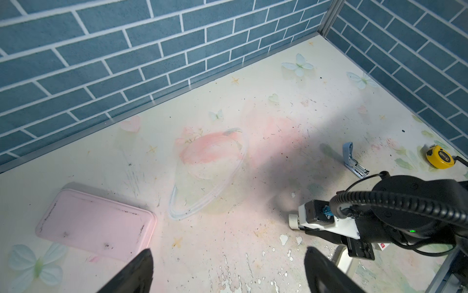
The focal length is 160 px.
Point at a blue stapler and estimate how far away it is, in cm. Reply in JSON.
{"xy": [352, 161], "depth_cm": 44.1}
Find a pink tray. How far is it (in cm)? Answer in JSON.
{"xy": [96, 223], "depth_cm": 32.0}
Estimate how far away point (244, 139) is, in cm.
45.6
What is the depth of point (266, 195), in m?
0.400
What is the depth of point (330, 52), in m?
0.639
